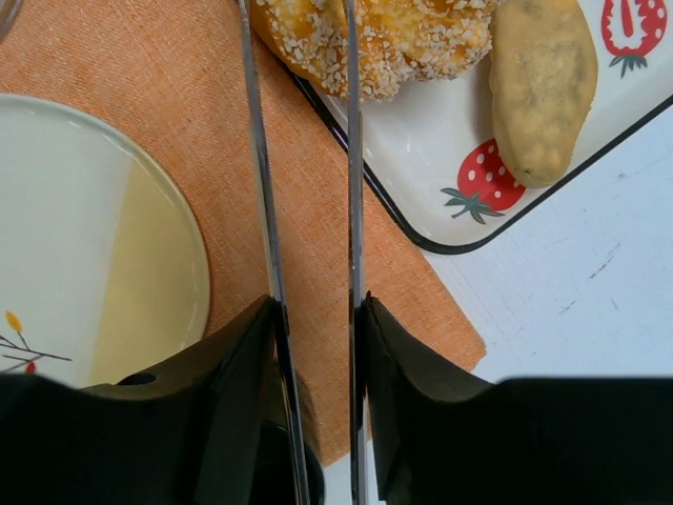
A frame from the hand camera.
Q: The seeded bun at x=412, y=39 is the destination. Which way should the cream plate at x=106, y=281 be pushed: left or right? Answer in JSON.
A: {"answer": "right"}
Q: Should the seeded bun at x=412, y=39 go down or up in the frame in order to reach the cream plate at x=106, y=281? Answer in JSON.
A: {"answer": "down"}
